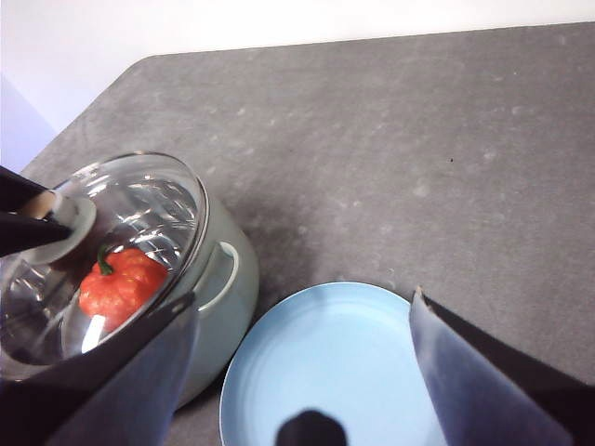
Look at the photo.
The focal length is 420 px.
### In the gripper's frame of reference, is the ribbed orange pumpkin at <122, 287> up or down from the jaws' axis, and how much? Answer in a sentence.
The TCP, moving up or down in the gripper frame to center on the ribbed orange pumpkin at <122, 287>, needs to go 121 millimeters down.

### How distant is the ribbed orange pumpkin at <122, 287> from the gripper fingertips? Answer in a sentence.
The gap from the gripper tips to the ribbed orange pumpkin at <122, 287> is around 299 millimeters.

